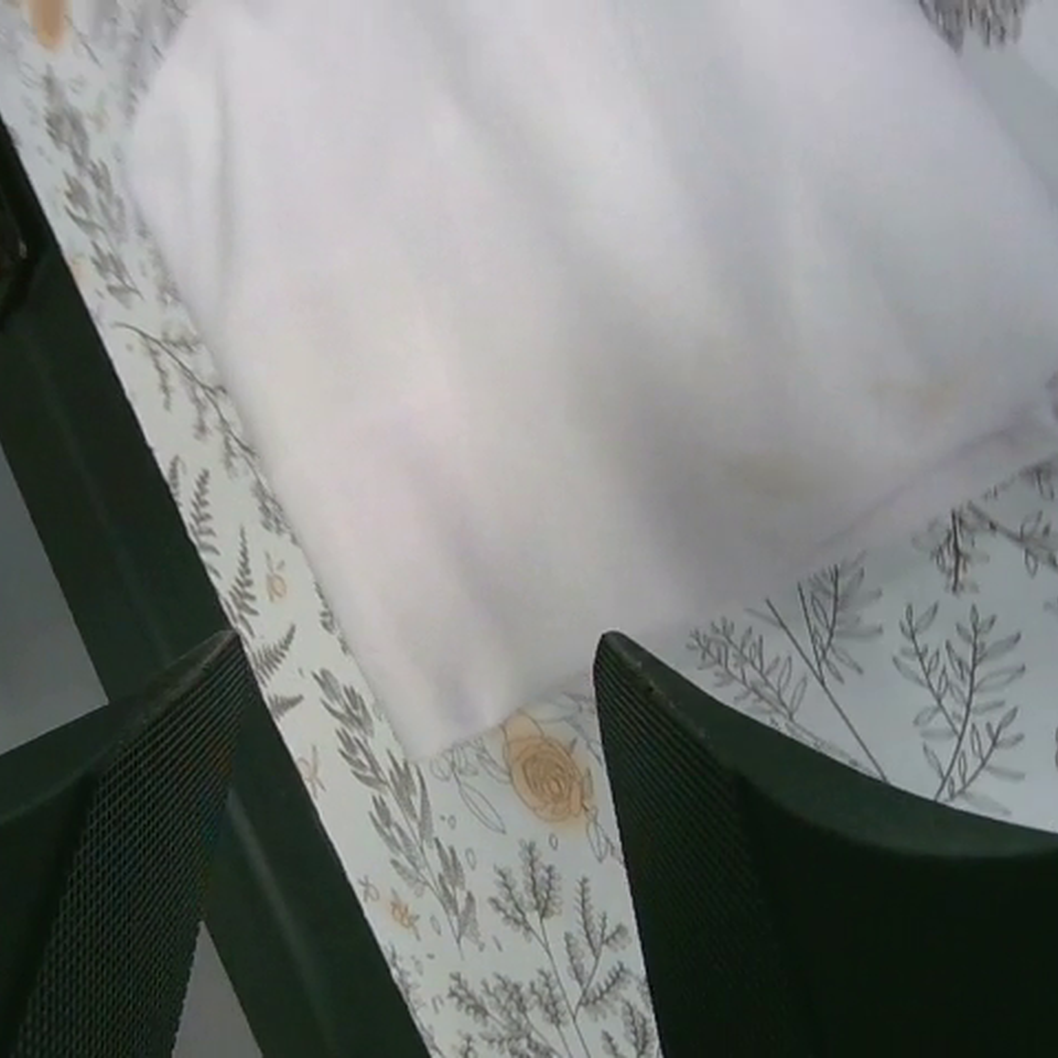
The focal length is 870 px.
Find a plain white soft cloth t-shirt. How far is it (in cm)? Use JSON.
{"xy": [605, 307], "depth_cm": 19.5}
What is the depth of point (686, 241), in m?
0.18
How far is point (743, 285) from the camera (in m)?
0.17
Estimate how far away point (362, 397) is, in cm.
23.4
